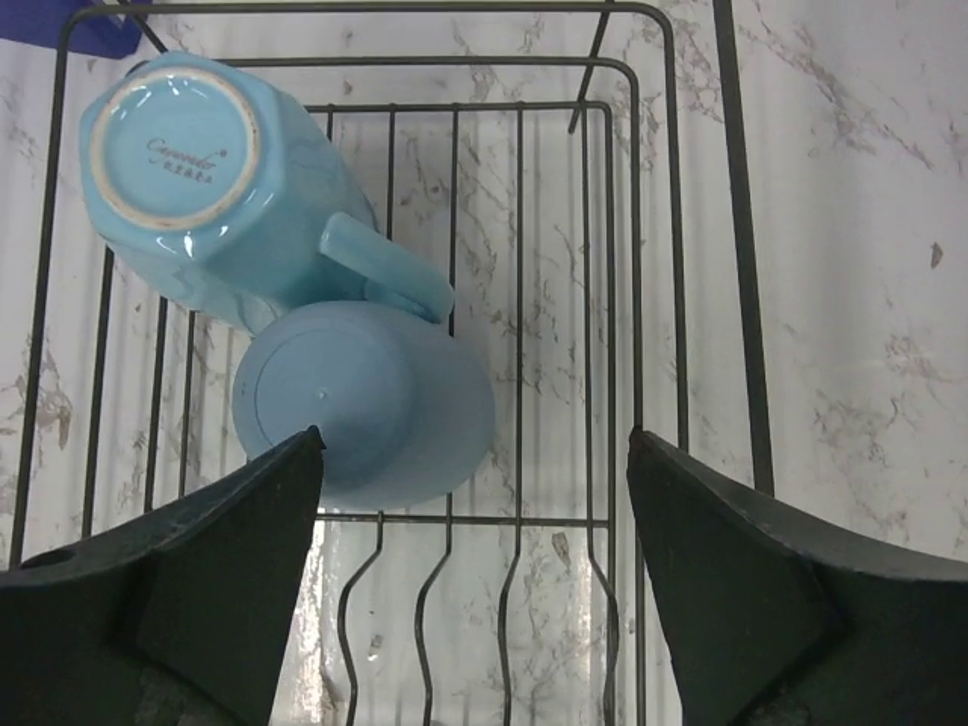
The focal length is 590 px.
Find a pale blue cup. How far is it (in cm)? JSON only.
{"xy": [220, 189], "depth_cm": 15.9}
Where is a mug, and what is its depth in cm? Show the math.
Pixel: (398, 400)
Edge pixels: (363, 301), (363, 508)
Size in the image = 508 - 301 = 207 px
True size ≈ 5.9 cm
Distance from the camera = focal length × true size / size in the image = 590 × 5.9 / 207 = 16.8 cm
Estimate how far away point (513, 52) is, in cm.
30.4
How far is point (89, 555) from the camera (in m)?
0.075
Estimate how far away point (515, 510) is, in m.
0.277
